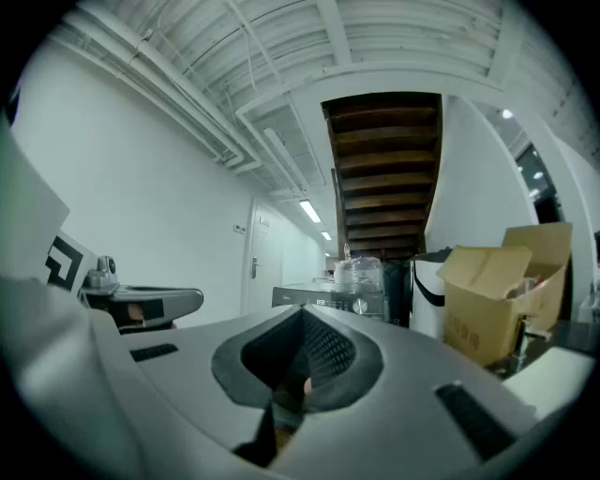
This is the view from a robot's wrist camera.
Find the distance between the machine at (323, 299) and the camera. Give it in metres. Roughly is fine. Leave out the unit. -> 0.63
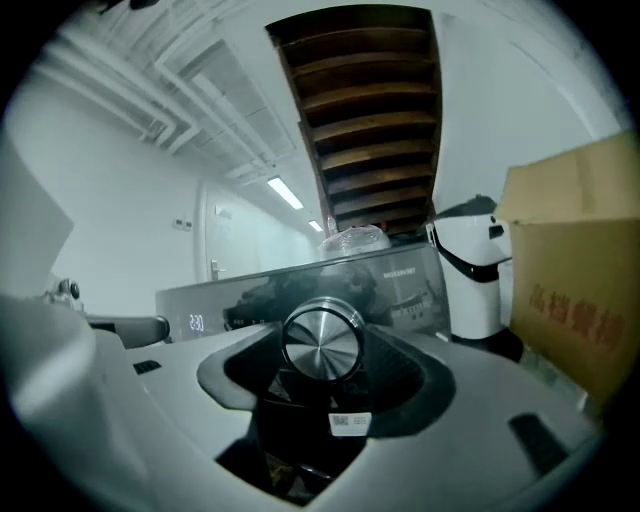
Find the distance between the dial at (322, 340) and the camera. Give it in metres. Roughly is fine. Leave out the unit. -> 0.09
